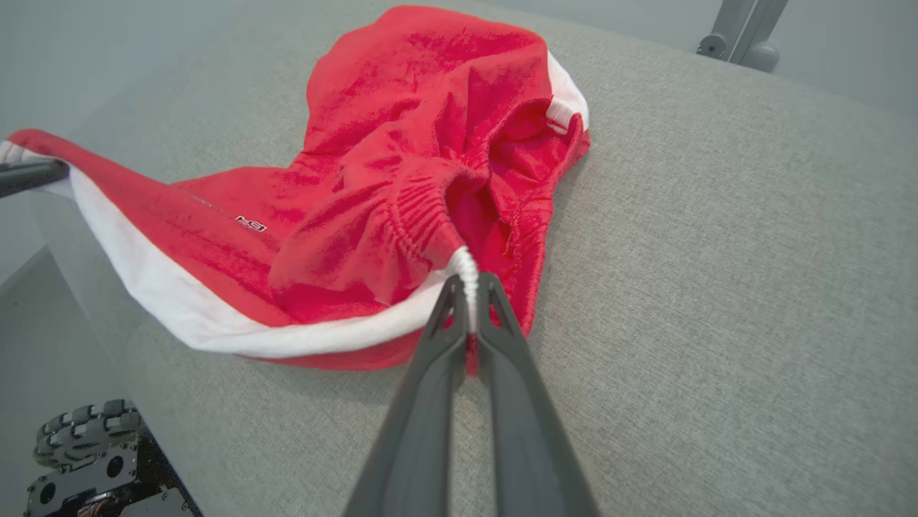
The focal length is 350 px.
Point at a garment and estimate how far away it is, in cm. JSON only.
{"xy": [288, 263], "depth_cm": 16.4}
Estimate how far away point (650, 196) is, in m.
0.215
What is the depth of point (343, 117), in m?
0.256
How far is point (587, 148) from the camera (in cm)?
23.6
